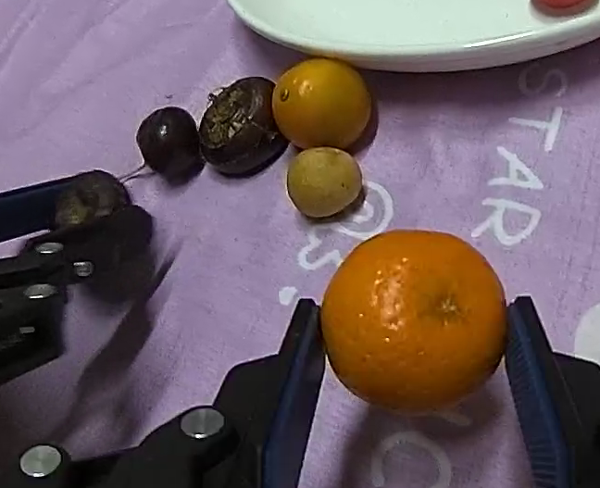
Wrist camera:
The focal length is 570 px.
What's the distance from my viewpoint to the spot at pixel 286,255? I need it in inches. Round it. about 8 in
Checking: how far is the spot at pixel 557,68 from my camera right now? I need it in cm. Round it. about 20 cm
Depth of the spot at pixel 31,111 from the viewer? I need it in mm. about 329 mm
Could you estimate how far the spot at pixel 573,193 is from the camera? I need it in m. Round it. about 0.17 m
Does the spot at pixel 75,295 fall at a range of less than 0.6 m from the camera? yes
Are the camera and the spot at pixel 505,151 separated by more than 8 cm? yes
